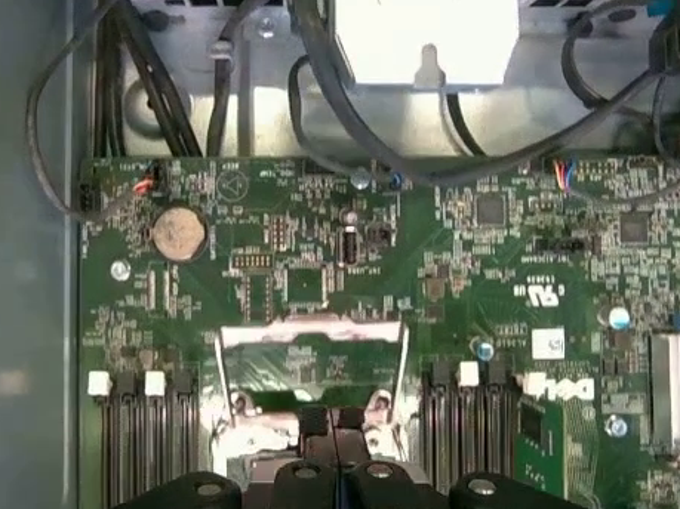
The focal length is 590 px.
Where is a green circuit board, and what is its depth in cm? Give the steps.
Position in the image: (402, 283)
Edge pixels: (80, 330), (653, 353)
Size in pixels = sqrt((653 - 80)**2 + (353 - 330)**2) = 573 px
True size ~ 22.7 cm
Depth = focal length * true size / size in pixels = 590 * 22.7 / 573 = 23.4 cm
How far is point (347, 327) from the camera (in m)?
0.230
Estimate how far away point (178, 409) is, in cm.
22.6
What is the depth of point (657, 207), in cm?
23.4
